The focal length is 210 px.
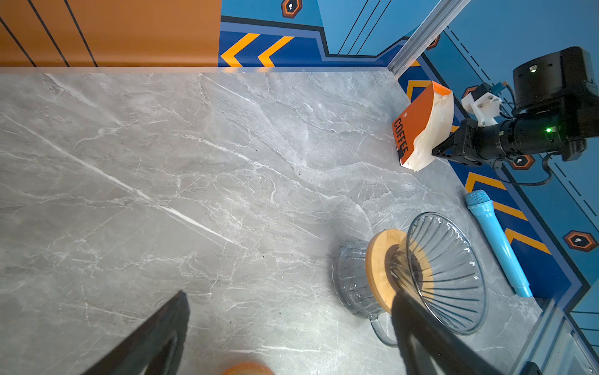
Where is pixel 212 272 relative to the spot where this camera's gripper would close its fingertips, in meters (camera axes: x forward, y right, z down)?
(0.189, -0.107, 0.062)

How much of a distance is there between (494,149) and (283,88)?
409mm

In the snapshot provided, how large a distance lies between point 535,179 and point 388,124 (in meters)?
0.37

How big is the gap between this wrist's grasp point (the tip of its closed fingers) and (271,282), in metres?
0.23

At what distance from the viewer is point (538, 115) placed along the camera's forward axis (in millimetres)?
312

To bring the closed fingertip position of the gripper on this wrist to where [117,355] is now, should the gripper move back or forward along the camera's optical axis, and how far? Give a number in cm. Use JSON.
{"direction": "back", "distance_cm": 3.3}

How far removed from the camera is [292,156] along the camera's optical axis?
40.6 cm

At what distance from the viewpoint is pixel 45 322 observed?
0.21 meters

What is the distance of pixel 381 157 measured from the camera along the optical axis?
0.50 metres

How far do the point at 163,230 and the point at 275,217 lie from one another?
158mm

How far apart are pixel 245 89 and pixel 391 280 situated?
0.40 meters

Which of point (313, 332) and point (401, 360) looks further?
point (401, 360)

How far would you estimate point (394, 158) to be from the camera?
0.52 metres

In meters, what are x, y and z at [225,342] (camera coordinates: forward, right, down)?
(0.260, -0.083, 0.184)

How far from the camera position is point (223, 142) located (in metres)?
0.36

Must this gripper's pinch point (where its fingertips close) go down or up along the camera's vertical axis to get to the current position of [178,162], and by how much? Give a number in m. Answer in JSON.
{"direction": "up", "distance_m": 0.081}

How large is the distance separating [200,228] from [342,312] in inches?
9.66

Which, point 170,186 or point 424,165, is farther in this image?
point 424,165

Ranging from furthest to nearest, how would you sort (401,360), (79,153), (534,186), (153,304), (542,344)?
1. (534,186)
2. (542,344)
3. (401,360)
4. (79,153)
5. (153,304)

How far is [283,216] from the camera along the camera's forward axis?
351 mm

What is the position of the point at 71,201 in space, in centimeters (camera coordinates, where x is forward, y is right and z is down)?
(25.9, -27.2, 2.1)

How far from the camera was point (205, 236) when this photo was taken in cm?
29.7

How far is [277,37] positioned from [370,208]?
39.2cm

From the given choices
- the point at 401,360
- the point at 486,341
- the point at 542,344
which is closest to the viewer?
the point at 401,360

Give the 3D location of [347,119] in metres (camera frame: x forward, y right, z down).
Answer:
(0.507, 0.134, -0.143)

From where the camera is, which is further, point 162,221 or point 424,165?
point 424,165

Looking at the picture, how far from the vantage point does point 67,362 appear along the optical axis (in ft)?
0.69
